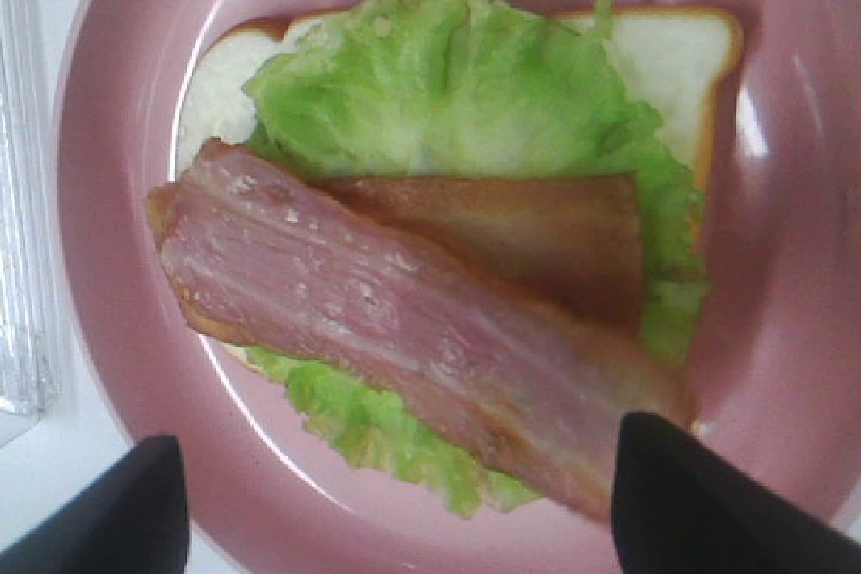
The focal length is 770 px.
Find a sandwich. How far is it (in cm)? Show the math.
Position in the image: (373, 146)
Opposite edges: (153, 231), (703, 269)
Span in pixels = sqrt((703 - 153)^2 + (269 - 231)^2) = 551 px
True span: about 13.2 cm
Distance = focal length * true span / span in pixels = 770 * 13.2 / 551 = 18.4 cm
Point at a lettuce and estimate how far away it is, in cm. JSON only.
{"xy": [455, 82], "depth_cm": 16.3}
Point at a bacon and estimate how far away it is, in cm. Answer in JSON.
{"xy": [277, 268], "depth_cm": 18.0}
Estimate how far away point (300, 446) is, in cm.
23.1
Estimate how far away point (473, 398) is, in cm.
16.6
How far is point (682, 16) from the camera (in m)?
0.146
